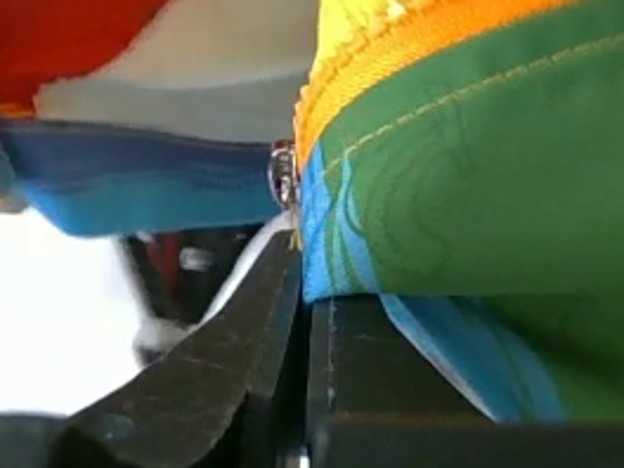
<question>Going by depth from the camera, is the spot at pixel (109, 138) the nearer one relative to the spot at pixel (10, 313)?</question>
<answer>yes</answer>
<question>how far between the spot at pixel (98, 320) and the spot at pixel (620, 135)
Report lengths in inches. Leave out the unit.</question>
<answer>18.3</answer>
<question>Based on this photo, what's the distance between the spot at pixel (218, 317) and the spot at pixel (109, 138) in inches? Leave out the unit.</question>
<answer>2.9</answer>
